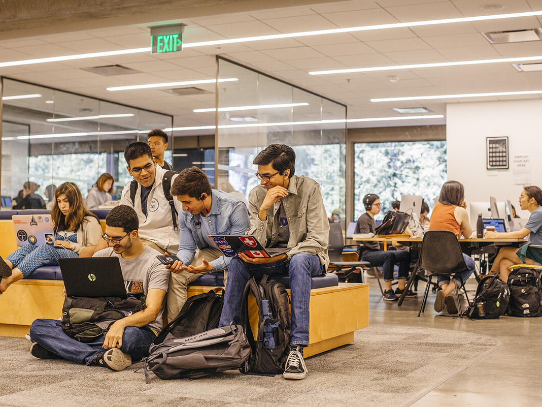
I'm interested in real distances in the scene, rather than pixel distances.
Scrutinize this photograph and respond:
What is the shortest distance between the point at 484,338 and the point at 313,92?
7211 millimetres

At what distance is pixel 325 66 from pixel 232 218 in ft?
19.1

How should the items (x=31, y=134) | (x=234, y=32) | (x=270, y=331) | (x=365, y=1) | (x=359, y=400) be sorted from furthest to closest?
1. (x=31, y=134)
2. (x=234, y=32)
3. (x=365, y=1)
4. (x=270, y=331)
5. (x=359, y=400)

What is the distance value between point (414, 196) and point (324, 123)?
341cm

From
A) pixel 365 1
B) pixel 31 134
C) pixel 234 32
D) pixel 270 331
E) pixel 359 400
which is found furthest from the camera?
pixel 31 134

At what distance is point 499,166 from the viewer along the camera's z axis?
38.2 feet

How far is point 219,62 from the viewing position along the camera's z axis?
9113 mm

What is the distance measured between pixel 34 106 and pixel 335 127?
215 inches

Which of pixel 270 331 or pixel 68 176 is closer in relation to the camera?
pixel 270 331

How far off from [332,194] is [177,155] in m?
6.97

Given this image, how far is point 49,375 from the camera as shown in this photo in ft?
12.0

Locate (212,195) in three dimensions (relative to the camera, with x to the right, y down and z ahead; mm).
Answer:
(-371, -49, 4189)

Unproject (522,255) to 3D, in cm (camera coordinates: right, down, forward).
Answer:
(259, 53, 673)

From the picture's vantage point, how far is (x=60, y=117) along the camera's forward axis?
39.1 feet

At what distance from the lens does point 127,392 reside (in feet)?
10.7

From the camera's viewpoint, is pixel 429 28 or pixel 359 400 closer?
pixel 359 400

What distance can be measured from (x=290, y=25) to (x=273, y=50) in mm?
1181

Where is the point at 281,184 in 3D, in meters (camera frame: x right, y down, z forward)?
(0.07, -0.12, 4.11)

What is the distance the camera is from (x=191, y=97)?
40.0 feet

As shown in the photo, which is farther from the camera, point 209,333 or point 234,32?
point 234,32

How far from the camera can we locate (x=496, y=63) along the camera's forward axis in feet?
30.2

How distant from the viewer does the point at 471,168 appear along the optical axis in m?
11.9

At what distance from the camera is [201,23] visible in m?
7.47
